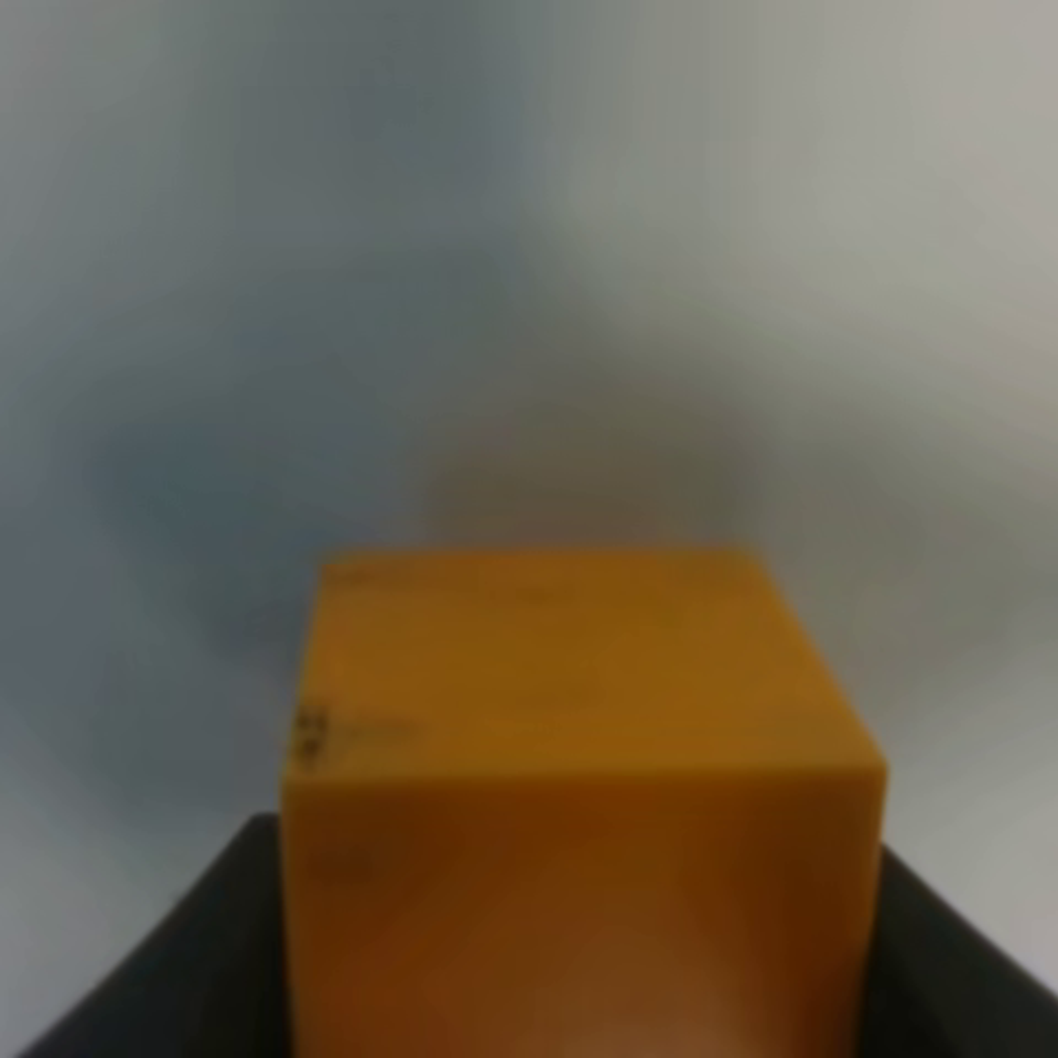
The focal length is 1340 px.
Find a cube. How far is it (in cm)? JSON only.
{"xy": [583, 796], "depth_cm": 9.3}
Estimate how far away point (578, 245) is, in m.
0.13
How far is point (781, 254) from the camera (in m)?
0.13
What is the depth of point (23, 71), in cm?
12.3
